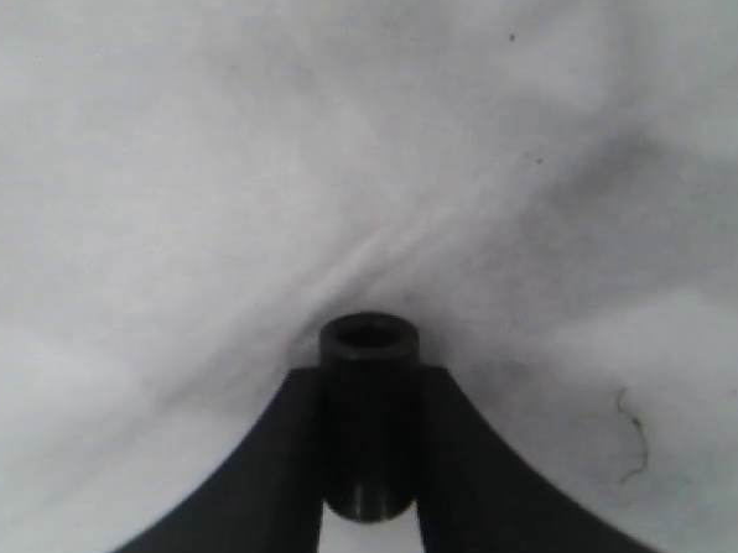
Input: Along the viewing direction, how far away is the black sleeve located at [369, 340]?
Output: Roughly 120 mm
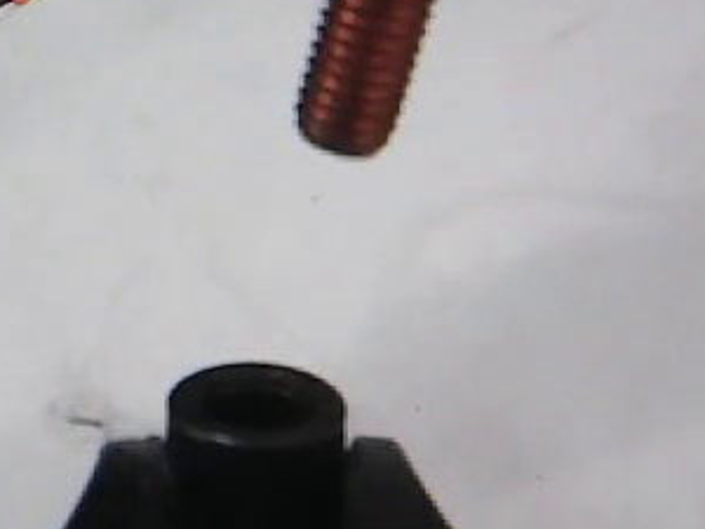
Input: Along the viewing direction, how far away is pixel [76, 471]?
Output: Roughly 356 mm
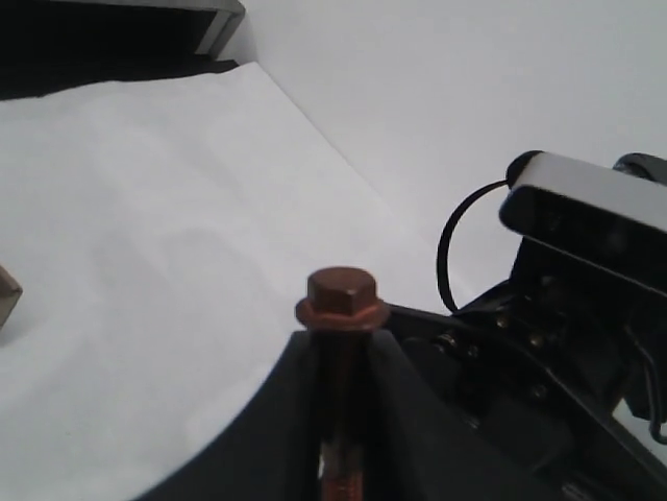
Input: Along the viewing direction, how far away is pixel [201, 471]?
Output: Roughly 66 mm
